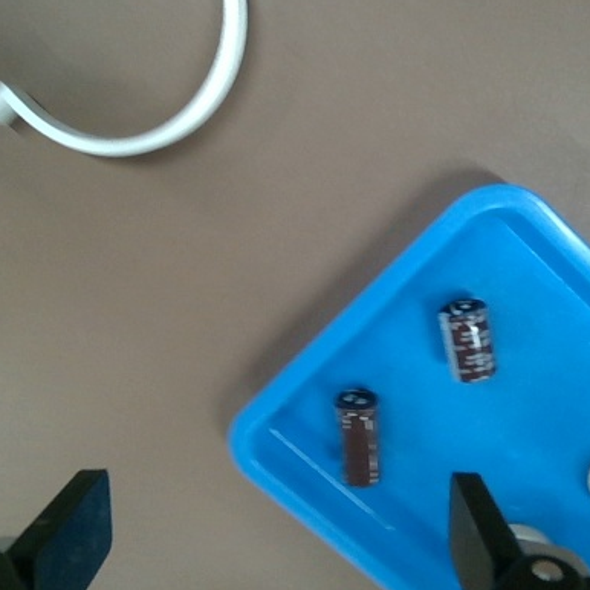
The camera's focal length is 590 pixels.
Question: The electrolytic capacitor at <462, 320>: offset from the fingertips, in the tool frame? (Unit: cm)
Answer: Right: 9.8 cm / up: 2.2 cm / forward: 19.8 cm

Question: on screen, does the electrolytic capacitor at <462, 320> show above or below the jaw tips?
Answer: Above

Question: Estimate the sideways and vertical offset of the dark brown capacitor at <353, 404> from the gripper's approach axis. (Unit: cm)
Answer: Right: 3.4 cm / down: 3.8 cm

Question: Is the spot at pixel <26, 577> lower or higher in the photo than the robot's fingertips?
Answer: Lower

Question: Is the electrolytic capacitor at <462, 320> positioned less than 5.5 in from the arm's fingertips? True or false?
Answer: False

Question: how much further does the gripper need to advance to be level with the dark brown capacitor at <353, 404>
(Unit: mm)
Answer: About 224 mm

